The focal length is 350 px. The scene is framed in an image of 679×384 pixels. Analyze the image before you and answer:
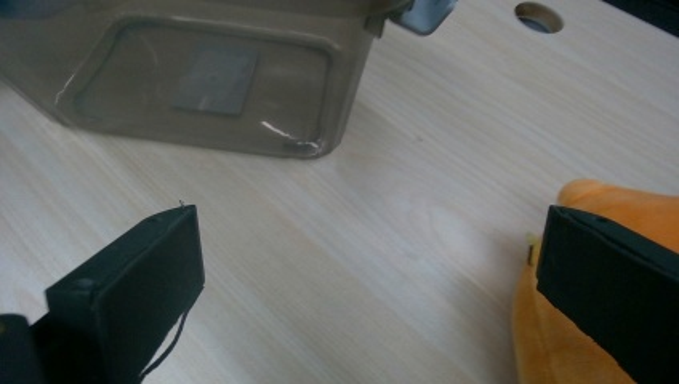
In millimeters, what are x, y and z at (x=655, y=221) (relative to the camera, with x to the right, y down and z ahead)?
(128, 12, 139)

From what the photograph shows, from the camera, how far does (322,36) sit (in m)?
0.30

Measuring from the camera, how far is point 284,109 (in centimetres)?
25.5

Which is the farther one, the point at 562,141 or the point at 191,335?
the point at 562,141

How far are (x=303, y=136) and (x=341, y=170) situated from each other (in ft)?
0.12

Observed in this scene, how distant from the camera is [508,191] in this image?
241 millimetres

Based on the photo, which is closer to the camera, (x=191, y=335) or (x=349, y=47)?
(x=191, y=335)

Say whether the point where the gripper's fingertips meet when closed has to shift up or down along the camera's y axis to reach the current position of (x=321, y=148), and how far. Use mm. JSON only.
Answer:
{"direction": "up", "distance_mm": 37}

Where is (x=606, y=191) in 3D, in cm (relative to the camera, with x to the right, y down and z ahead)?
(13.5, 0.0, 17.5)

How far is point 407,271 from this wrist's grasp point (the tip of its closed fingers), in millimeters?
108

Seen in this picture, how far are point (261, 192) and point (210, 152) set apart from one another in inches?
1.84

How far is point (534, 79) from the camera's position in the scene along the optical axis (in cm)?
30.0

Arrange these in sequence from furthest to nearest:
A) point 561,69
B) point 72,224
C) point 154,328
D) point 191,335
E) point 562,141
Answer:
point 561,69, point 562,141, point 72,224, point 191,335, point 154,328

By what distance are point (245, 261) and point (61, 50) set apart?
227 mm

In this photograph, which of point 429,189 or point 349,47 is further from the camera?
point 349,47

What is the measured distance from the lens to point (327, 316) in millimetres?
190

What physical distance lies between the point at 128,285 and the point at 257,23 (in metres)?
0.29

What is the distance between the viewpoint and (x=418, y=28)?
0.519 feet

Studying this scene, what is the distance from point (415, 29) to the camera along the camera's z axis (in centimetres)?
15.9

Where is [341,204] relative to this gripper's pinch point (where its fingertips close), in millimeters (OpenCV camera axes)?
(-7, 1, 111)

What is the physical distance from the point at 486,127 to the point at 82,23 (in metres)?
0.33

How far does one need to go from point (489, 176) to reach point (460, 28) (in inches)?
6.45

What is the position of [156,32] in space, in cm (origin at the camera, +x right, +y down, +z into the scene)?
(-14.9, -13.0, 28.2)

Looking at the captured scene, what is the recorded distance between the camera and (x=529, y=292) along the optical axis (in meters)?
0.17

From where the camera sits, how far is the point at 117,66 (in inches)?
10.31

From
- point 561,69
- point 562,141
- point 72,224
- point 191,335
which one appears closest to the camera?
point 191,335

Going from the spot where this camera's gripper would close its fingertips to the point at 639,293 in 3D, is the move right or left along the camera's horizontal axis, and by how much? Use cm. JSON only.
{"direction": "right", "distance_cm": 4.5}
